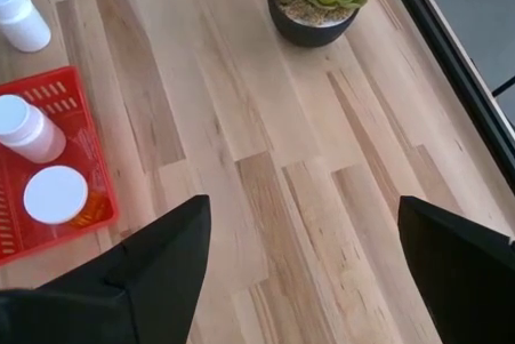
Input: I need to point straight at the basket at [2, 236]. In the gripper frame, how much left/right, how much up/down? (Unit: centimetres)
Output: left by 24.3 and down by 12.6
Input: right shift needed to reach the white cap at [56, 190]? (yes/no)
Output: No.
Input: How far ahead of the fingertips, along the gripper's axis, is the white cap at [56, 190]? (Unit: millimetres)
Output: 160
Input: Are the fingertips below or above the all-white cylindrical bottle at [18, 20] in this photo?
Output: Below.
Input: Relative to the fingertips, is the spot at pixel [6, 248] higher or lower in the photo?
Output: Lower.
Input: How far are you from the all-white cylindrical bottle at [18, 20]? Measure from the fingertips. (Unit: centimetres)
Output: 39.0
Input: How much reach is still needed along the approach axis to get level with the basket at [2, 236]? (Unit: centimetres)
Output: 17.1
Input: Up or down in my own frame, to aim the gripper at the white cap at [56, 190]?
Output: down
